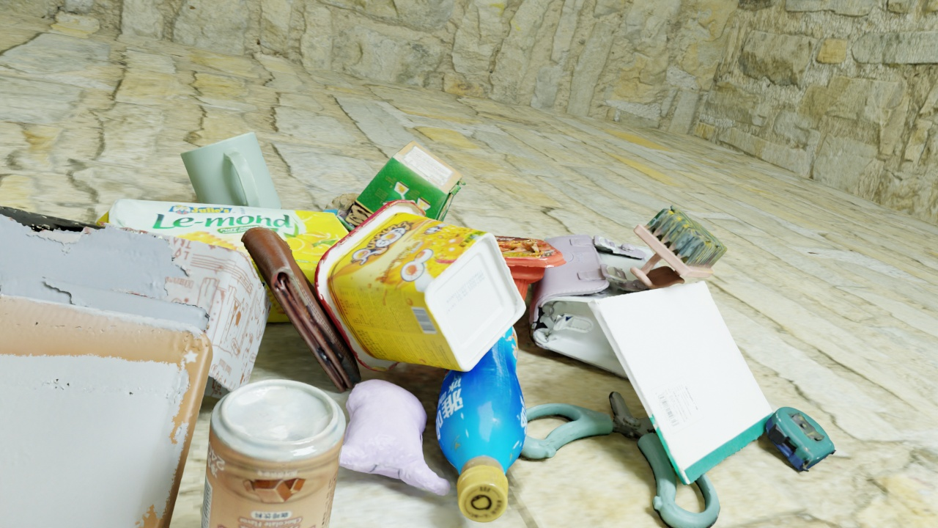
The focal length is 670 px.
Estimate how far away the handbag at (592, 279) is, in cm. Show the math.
Edge pixels: (600, 236), (572, 358)
Physical size ≈ 13.6 cm
Apparent size = √((600 - 572)² + (358 - 236)²) = 125 px
Distance = focal length · physical size / apparent size = 670 · 13.6 / 125 = 72.9 cm
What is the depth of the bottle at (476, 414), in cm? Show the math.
Edge pixels: (513, 328), (476, 521)
Physical size ≈ 14.4 cm
Apparent size = √((513 - 476)² + (521 - 328)²) = 197 px
Distance = focal length · physical size / apparent size = 670 · 14.4 / 197 = 49.0 cm
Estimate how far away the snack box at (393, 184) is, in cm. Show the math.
Edge pixels: (422, 146), (350, 229)
Physical size ≈ 13.5 cm
Apparent size = √((422 - 350)² + (229 - 146)²) = 110 px
Distance = focal length · physical size / apparent size = 670 · 13.5 / 110 = 82.2 cm
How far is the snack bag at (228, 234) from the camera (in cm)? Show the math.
Edge pixels: (117, 200), (320, 257)
Physical size ≈ 19.8 cm
Apparent size = √((320 - 117)² + (257 - 200)²) = 211 px
Distance = focal length · physical size / apparent size = 670 · 19.8 / 211 = 62.9 cm
